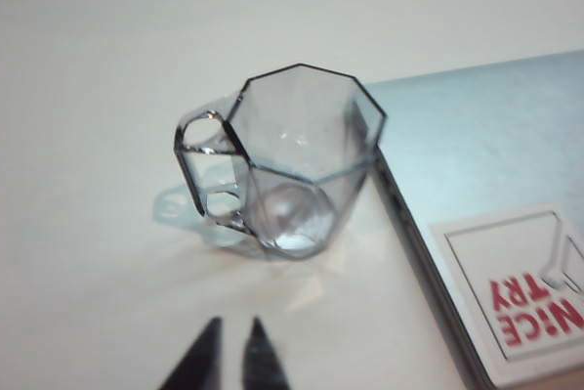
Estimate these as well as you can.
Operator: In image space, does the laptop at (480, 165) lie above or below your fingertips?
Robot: above
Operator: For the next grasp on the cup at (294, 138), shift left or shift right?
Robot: right
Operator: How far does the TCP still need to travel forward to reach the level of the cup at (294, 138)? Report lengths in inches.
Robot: 9.6 inches
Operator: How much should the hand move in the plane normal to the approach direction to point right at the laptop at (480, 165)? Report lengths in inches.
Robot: 5.8 inches to the right and 3.0 inches down
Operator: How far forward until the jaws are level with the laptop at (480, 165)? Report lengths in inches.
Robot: 8.1 inches
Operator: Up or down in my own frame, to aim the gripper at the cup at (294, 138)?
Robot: down
